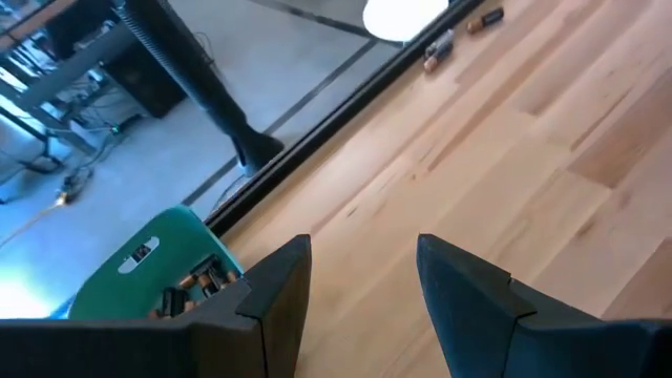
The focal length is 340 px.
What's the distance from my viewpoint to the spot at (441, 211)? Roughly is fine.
About 321 mm
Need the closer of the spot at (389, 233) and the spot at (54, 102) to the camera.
The spot at (389, 233)
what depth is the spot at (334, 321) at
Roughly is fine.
About 298 mm
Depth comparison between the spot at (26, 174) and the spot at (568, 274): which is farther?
The spot at (26, 174)
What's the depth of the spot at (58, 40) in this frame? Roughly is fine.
About 2495 mm
